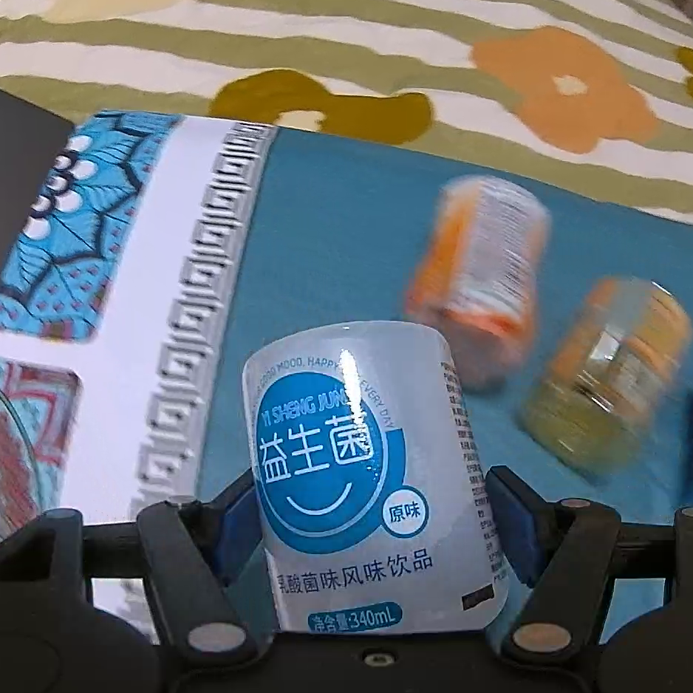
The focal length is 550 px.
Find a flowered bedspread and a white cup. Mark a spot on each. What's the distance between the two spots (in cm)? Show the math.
Flowered bedspread: pixel (462, 39), depth ~ 68.4 cm
White cup: pixel (380, 536), depth ~ 12.0 cm
Offset in the image plane ~ 50.0 cm
Depth offset = 68.4 - 12.0 = 56.4 cm
Total distance = sqrt(offset in the image plane**2 + depth offset**2) = sqrt(50.0**2 + 56.4**2) = 75.4 cm
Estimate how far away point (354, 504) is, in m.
0.122
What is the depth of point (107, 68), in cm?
56.4
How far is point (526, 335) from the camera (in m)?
0.231
